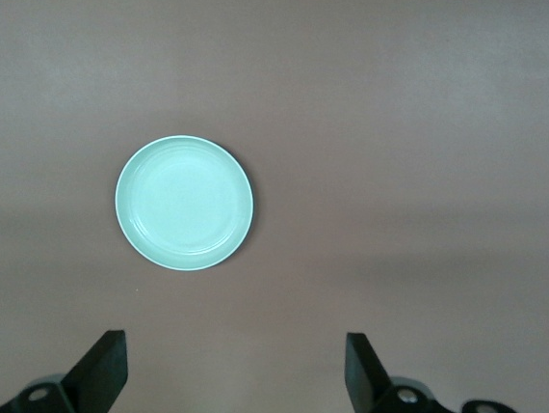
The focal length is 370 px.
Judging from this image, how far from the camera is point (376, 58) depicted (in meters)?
0.521

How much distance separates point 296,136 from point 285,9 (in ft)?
0.566

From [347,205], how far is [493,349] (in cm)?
34.8

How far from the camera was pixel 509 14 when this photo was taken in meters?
0.513

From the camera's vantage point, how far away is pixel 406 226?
0.572 metres

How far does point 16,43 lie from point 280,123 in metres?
0.388

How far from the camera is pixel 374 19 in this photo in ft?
1.676

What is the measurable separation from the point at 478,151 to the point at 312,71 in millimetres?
269

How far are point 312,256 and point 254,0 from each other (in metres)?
0.375

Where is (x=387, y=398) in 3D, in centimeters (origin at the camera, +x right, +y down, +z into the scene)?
(3.2, 5.4, 10.6)

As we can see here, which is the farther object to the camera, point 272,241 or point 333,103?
point 272,241

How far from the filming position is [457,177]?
1.829 ft

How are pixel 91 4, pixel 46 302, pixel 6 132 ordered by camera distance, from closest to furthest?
pixel 91 4 → pixel 6 132 → pixel 46 302

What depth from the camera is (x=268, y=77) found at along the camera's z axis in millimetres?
524

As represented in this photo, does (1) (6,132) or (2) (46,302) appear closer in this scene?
(1) (6,132)

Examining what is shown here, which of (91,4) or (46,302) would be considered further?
(46,302)

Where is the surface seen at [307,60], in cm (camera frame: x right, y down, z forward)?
(4.6, -20.4, 52.0)

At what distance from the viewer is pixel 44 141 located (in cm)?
53.6

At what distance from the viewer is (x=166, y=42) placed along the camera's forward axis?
512 millimetres

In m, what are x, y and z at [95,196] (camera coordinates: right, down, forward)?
(-0.270, -0.015, 0.554)

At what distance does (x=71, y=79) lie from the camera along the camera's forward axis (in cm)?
51.9

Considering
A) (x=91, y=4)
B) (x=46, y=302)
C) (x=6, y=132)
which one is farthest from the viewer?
(x=46, y=302)

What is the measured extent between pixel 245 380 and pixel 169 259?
247 millimetres
